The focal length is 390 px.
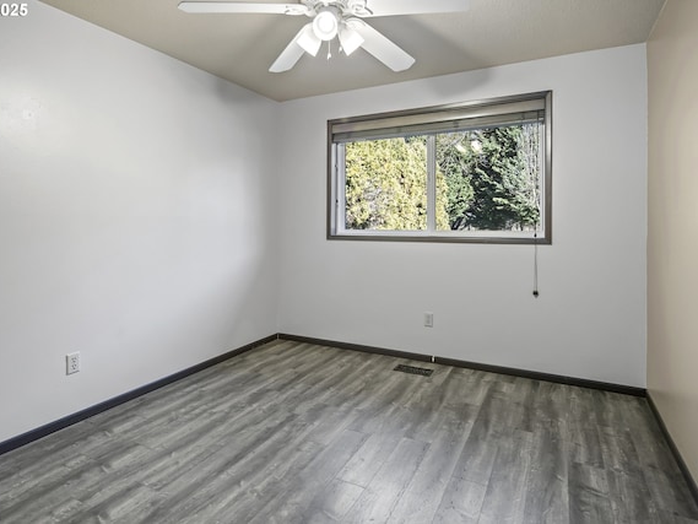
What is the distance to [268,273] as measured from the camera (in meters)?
4.00

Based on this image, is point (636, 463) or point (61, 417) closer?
point (636, 463)

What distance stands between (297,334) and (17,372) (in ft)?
7.45

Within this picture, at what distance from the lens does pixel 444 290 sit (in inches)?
130

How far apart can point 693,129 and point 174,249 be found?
3.20m

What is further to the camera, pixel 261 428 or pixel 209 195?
pixel 209 195

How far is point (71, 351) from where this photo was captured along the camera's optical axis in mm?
2402

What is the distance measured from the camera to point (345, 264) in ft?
12.4

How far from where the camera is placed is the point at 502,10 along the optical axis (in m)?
2.21

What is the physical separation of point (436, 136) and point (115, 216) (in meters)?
2.56

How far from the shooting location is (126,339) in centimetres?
270

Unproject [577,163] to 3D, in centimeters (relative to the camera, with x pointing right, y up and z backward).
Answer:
(166, 71, -277)

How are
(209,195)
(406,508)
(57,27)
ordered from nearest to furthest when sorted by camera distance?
(406,508)
(57,27)
(209,195)

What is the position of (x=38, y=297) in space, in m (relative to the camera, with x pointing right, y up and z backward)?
(-1.72, -0.20, -2.25)

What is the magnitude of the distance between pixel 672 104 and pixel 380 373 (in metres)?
2.54

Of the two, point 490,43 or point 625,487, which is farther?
point 490,43

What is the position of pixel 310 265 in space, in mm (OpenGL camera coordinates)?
(-379, -38, -3954)

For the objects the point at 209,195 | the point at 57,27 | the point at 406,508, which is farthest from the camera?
the point at 209,195

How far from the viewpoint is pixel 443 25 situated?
7.81 feet

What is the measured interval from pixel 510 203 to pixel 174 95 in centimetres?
272

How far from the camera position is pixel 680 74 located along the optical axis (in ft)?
6.06

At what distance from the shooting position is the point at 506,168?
10.3 ft

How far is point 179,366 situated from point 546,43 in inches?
139
